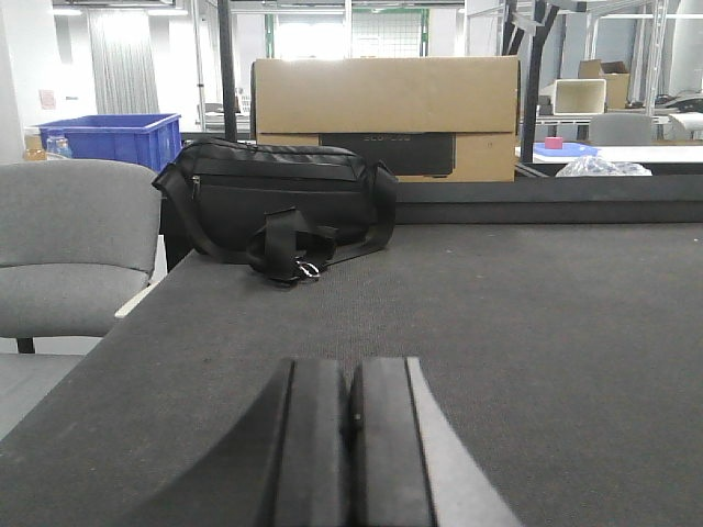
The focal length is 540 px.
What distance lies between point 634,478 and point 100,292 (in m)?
1.049

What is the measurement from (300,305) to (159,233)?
712 millimetres

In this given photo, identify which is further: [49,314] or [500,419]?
[49,314]

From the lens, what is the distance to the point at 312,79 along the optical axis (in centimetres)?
90.6

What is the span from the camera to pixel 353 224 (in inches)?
32.44

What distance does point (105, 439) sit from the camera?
378 mm

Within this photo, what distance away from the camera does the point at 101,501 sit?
32.1cm

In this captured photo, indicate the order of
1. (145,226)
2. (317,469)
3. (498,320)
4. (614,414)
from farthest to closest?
(145,226), (498,320), (614,414), (317,469)

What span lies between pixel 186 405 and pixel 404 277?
13.70 inches

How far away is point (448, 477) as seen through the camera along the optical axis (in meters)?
0.075

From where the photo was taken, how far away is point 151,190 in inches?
45.10

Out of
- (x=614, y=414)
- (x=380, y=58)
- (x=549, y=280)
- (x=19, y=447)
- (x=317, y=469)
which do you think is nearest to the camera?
(x=317, y=469)

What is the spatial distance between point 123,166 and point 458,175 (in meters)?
0.705

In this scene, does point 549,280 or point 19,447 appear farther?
point 549,280

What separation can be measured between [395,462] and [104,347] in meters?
0.499

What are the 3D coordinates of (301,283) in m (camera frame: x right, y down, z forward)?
(-0.046, 0.055, 0.674)

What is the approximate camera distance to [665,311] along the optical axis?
0.578 m

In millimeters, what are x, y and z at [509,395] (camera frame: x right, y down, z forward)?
(134, 123, 429)

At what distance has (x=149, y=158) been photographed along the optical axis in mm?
1437

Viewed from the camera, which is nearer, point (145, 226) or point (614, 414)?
point (614, 414)

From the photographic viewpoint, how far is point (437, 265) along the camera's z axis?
73.1 cm

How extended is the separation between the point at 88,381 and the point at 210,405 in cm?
11.7

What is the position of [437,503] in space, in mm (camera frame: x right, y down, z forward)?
(13, 34, 71)
